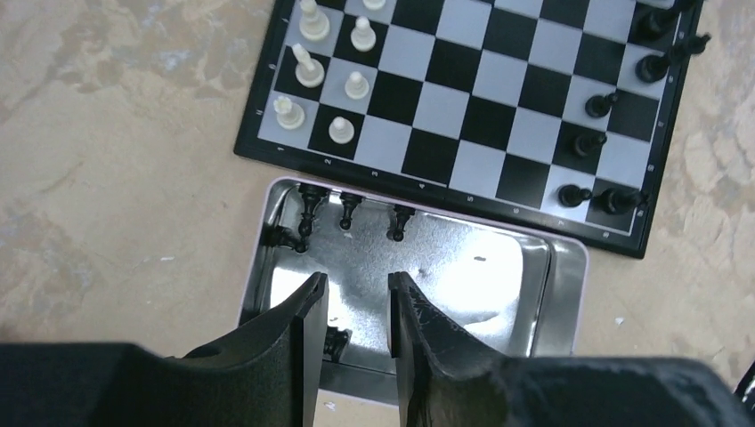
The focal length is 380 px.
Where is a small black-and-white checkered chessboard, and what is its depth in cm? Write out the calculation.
Position in the image: (486, 70)
Opposite edges: (268, 32), (669, 133)
Span in the image = √((669 - 268)² + (133 - 32)²) = 414 px
Actual span ≈ 27.9 cm
Depth = focal length · actual span / span in the image = 380 · 27.9 / 414 = 25.6 cm
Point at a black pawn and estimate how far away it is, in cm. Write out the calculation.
Position in the image: (345, 224)
Opposite edges: (339, 224), (353, 194)
Span in the image = √((353 - 339)² + (224 - 194)²) = 33 px
Actual span ≈ 2.3 cm
Depth = focal length · actual span / span in the image = 380 · 2.3 / 33 = 26.5 cm
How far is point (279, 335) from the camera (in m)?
0.084
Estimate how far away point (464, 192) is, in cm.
25.2
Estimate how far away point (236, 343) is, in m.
0.079
